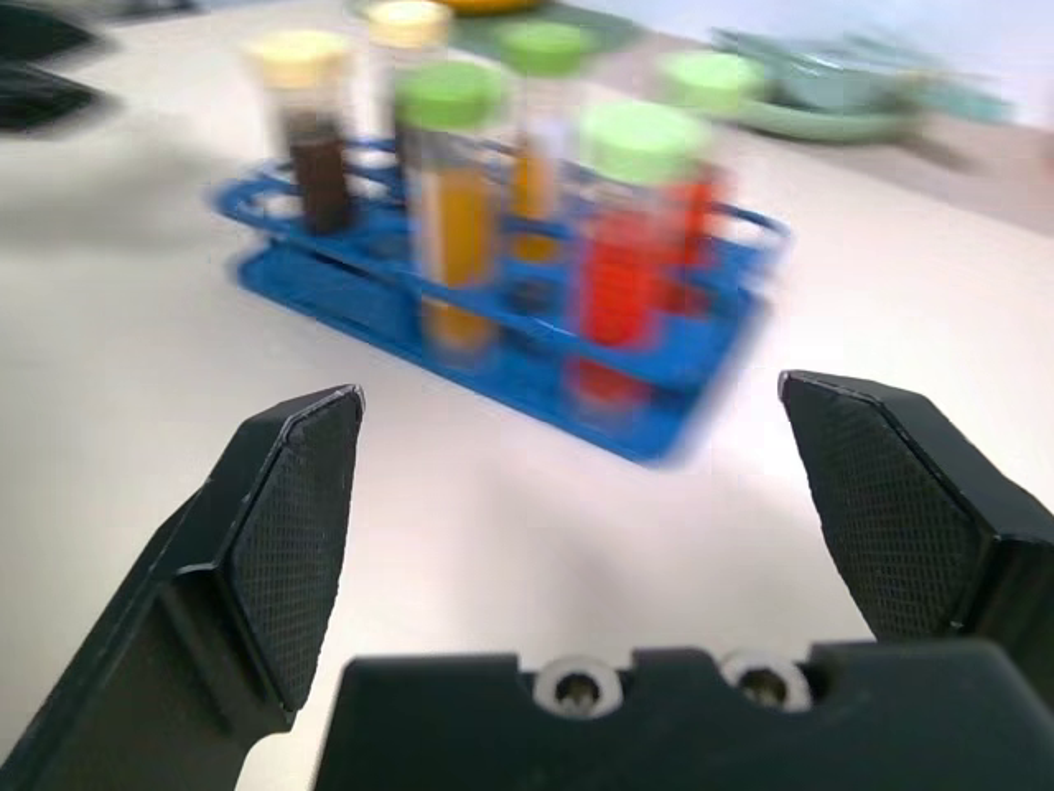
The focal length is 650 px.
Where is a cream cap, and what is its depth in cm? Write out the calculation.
Position in the image: (290, 58)
Opposite edges: (251, 59), (348, 59)
Apparent size = 348 - 251 = 97 px
Actual size ≈ 3.8 cm
Depth = focal length · actual size / apparent size = 650 · 3.8 / 97 = 25.5 cm
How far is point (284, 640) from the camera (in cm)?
7.1
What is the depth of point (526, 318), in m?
0.234
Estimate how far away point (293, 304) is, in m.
0.298
